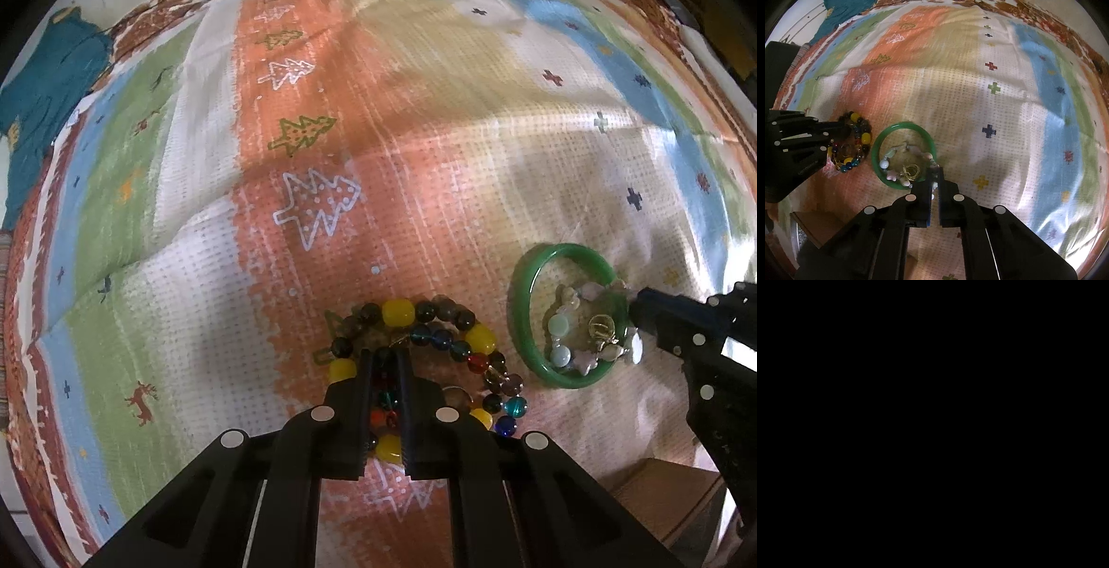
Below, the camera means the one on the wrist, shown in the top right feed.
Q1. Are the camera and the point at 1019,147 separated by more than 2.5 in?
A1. Yep.

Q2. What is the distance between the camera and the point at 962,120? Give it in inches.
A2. 5.7 in.

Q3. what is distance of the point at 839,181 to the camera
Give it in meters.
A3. 0.133 m.

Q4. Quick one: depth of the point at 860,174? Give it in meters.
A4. 0.136 m.

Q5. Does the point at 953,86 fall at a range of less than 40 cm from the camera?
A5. Yep.

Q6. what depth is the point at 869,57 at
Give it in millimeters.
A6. 196 mm.

